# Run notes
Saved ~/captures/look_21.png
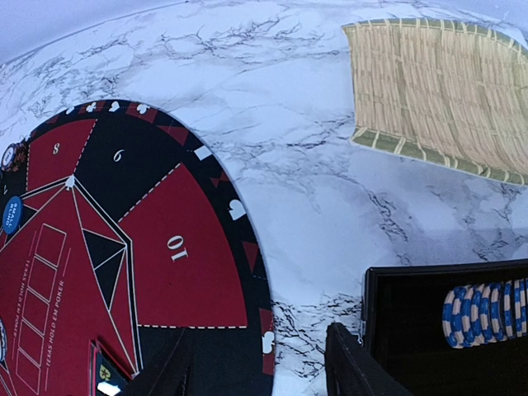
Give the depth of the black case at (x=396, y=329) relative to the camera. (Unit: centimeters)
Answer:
Looking through the camera, the black case at (x=396, y=329) is about 13.7 centimeters away.
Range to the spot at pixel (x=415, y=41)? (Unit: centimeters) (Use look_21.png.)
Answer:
The z-distance from the camera to the spot at pixel (x=415, y=41) is 20.2 centimeters.
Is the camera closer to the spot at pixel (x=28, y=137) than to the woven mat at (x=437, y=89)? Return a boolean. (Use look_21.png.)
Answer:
false
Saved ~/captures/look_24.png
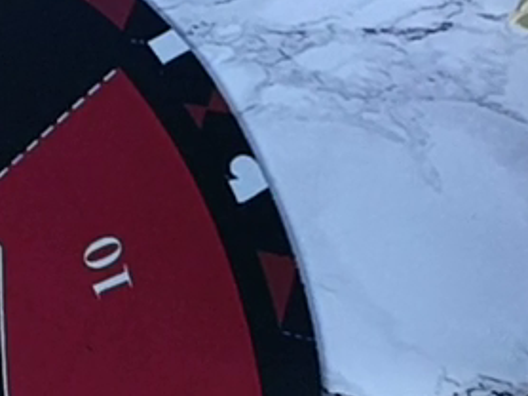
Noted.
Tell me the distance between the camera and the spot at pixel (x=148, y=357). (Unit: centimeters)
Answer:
The estimated depth of the spot at pixel (x=148, y=357) from the camera is 19.9 centimeters.
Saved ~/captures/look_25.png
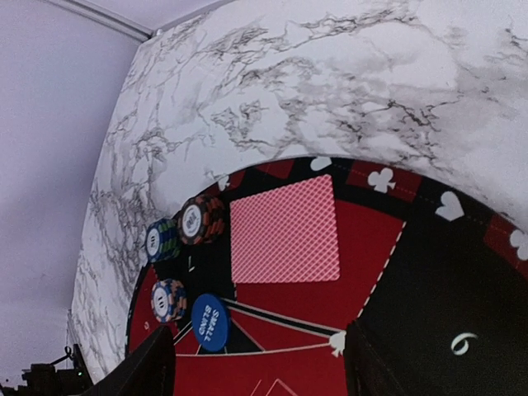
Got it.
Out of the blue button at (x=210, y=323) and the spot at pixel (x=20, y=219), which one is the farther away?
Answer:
Measured from the camera, the farther of the blue button at (x=210, y=323) and the spot at pixel (x=20, y=219) is the spot at pixel (x=20, y=219).
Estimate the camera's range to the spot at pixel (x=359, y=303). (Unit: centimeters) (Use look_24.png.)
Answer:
The spot at pixel (x=359, y=303) is at a depth of 19.2 centimeters.
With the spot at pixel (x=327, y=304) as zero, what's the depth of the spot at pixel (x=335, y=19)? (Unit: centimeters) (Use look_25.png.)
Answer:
The spot at pixel (x=335, y=19) is farther from the camera than the spot at pixel (x=327, y=304) by 3.5 centimeters.
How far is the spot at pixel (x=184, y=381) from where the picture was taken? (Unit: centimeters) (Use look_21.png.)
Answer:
Along the camera's viewing axis, the spot at pixel (x=184, y=381) is 8.0 centimeters out.
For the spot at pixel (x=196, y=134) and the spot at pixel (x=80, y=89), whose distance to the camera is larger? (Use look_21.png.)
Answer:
Checking the spot at pixel (x=196, y=134) against the spot at pixel (x=80, y=89), the farther from the camera turns out to be the spot at pixel (x=80, y=89).
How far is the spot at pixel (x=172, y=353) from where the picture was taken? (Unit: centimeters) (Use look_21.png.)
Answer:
The estimated depth of the spot at pixel (x=172, y=353) from the camera is 7.3 centimeters.
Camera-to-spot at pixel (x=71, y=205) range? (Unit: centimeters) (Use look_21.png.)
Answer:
From where the picture was taken, the spot at pixel (x=71, y=205) is about 24.4 centimeters away.
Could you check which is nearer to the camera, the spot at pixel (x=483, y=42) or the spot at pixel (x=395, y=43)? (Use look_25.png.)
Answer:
Between the spot at pixel (x=483, y=42) and the spot at pixel (x=395, y=43), the lens is nearest to the spot at pixel (x=483, y=42).
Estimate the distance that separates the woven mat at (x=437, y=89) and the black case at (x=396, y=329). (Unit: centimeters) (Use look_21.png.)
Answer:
The black case at (x=396, y=329) lies at a distance from the woven mat at (x=437, y=89) of about 19.1 centimeters.
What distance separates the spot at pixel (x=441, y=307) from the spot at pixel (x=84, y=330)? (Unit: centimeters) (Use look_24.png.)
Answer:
The straight-line distance between the spot at pixel (x=441, y=307) and the spot at pixel (x=84, y=330) is 11.2 centimeters.
